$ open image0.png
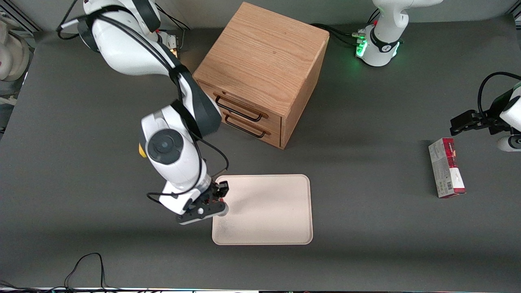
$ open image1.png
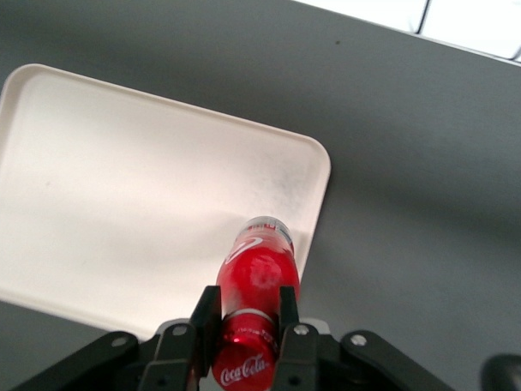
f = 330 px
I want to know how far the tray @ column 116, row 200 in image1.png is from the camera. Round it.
15 inches
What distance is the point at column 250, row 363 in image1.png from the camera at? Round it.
5 inches
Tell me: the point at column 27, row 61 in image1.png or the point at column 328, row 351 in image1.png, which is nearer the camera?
the point at column 328, row 351 in image1.png
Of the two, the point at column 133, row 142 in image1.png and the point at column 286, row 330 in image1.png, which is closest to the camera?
the point at column 286, row 330 in image1.png
